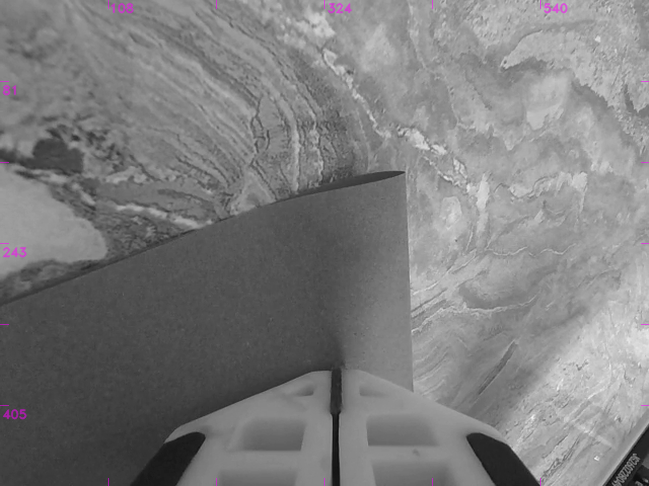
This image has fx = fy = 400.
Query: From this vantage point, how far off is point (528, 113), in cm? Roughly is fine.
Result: about 11cm
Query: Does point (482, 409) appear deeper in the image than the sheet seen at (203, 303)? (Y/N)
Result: Y
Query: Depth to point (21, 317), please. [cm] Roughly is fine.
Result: about 5cm
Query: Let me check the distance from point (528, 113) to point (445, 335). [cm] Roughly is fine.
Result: about 7cm
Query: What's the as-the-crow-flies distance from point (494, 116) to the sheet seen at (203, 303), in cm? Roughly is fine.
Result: about 9cm
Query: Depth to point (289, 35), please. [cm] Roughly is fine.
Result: about 7cm
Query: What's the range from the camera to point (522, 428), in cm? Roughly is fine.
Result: about 18cm
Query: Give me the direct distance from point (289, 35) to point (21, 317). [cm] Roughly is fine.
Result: about 6cm
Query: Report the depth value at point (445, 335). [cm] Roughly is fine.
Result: about 12cm
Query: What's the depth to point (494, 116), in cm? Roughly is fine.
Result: about 10cm
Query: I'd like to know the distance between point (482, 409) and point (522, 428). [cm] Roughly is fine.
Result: about 5cm
